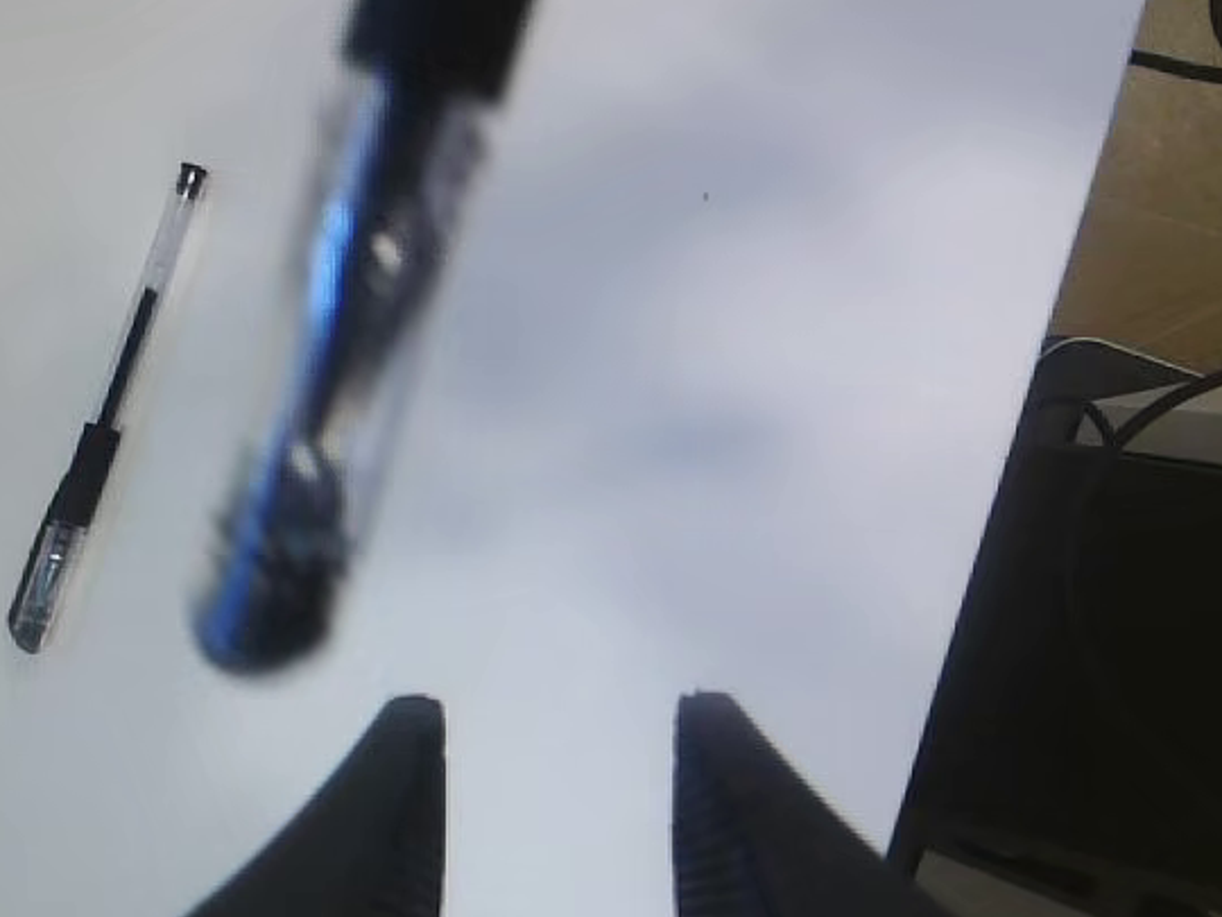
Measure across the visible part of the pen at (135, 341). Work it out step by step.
Actual size ≈ 15.0 cm
Endpoints: (18, 645), (203, 168)
Size in the image = sqrt((203 - 18)^2 + (645 - 168)^2) = 512 px
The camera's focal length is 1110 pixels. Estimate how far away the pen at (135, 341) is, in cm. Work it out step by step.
Depth = focal length * actual size / size in the image = 1110 * 15.0 / 512 = 32.5 cm
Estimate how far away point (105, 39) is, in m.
0.346
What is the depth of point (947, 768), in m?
0.712
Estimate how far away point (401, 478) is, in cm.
32.3
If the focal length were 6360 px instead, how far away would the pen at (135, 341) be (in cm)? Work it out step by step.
Depth = focal length * actual size / size in the image = 6360 * 15.0 / 512 = 186.3 cm
